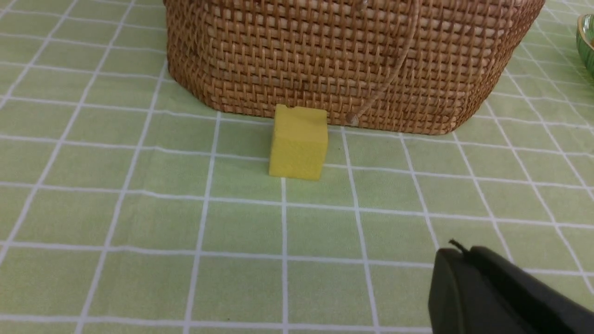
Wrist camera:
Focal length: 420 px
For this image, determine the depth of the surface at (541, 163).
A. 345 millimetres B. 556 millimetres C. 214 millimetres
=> A.
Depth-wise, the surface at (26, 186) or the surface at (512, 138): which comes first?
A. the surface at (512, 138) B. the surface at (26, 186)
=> B.
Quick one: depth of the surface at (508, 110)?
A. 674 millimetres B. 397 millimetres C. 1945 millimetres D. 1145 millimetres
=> B.
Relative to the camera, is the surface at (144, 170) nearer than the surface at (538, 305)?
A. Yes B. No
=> B.
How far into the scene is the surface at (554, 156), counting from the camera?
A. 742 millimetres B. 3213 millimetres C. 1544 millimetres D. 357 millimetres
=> D.
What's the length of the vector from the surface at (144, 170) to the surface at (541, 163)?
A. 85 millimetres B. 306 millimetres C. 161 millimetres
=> B.
